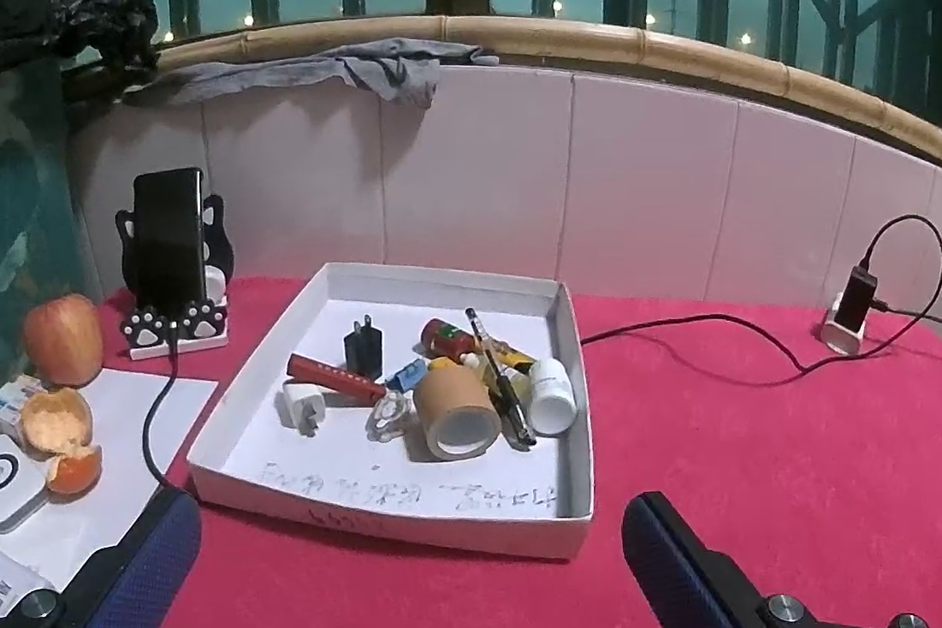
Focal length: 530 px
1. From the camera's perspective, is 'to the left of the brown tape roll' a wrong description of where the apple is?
no
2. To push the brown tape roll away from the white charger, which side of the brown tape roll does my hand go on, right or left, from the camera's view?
left
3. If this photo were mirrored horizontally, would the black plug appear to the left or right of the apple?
left
